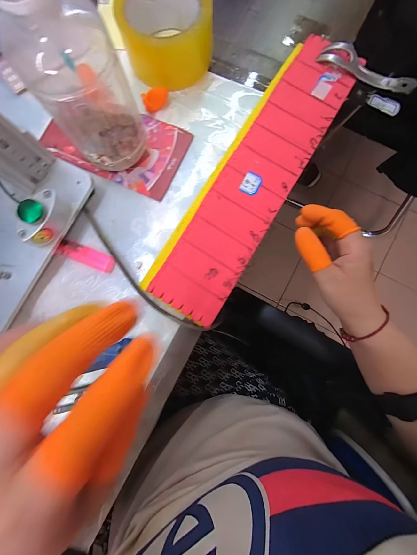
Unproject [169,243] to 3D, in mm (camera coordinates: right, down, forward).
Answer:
(-42, -37, 245)

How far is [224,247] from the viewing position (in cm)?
23.3

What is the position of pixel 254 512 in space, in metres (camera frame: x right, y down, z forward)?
(0.033, 0.171, 0.165)

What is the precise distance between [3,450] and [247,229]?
220 mm

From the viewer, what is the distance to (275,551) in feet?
0.468

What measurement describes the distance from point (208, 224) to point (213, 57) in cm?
23.4

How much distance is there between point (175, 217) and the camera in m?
0.267

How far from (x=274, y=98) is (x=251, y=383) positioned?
0.392 meters

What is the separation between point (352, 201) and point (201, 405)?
1018mm

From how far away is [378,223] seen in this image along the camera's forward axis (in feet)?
3.191

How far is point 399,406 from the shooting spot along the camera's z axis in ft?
0.730

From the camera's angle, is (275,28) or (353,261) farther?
(275,28)

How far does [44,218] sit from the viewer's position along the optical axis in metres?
0.221

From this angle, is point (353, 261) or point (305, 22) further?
point (305, 22)

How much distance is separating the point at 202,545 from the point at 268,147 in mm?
349

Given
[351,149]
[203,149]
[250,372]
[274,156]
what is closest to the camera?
[274,156]

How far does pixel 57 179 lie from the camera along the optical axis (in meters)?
0.245

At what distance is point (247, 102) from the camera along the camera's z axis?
0.277m

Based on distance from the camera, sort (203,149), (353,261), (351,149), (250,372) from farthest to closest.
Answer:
1. (351,149)
2. (250,372)
3. (203,149)
4. (353,261)

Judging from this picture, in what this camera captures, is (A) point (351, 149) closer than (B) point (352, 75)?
No

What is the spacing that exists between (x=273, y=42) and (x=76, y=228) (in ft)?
1.114

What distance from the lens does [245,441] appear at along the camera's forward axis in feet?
0.872

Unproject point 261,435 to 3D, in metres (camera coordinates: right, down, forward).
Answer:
(0.063, 0.189, 0.272)
